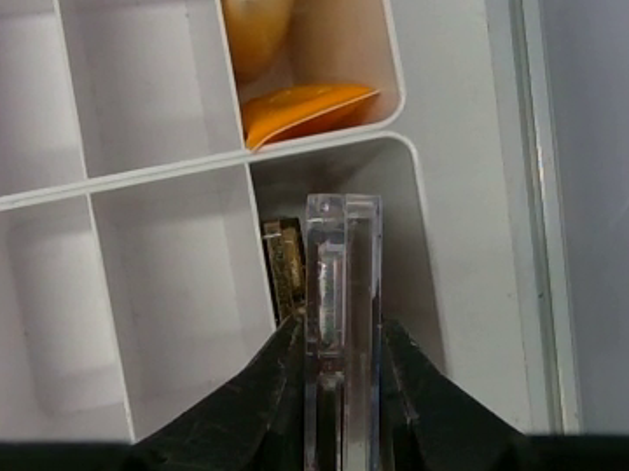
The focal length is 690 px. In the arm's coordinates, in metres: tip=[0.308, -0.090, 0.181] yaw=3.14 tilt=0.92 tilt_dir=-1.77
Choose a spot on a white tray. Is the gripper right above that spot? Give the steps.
White tray: pixel (112, 197)
Where the gripper would land: (341, 330)
Offset right in the image: about -0.055 m
Offset up in the image: about 0.038 m
Image right, in the arm's axes = (cos(yaw), sin(yaw)) = (cos(3.14), sin(3.14)) = (-1.000, 0.002)
Image up, in the arm's axes = (-sin(yaw), cos(yaw)) = (-0.002, -1.000)
Move = offset right * image right + offset up * image up = -0.055 * (-1.000, 0.002) + 0.038 * (-0.002, -1.000) = (0.055, -0.038) m
Goal = tip + move = (0.308, -0.090) + (0.055, -0.038) = (0.363, -0.128) m
Distance to move = sqrt(0.055^2 + (-0.038)^2) = 0.067 m
Lined up (within 0.02 m)? 0.067 >= 0.02, so no
